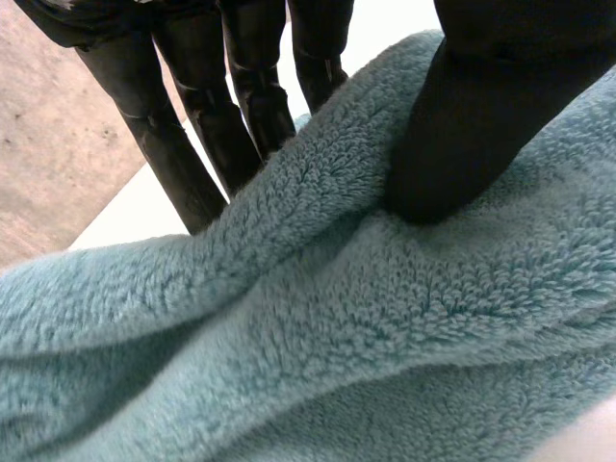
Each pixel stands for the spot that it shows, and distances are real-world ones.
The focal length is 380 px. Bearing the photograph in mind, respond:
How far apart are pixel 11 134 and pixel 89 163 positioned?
10.4cm

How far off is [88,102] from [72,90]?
2.5 centimetres

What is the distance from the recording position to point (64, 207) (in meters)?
0.567

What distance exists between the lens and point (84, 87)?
59.7 centimetres

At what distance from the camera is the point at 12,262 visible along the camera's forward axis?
518 mm

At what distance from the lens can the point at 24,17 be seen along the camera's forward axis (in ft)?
1.786

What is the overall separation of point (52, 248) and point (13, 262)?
0.162ft

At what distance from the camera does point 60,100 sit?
571mm

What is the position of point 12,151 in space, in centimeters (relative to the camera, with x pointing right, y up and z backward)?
(-41.6, 11.6, -52.4)

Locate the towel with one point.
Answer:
(337,337)

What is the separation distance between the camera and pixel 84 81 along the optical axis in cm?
59.8

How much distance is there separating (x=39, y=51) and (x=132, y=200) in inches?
10.29

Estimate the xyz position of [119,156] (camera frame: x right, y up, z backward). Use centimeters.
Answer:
(-31.8, 13.1, -63.1)

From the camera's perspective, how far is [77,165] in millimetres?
584

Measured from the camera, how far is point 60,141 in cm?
56.9
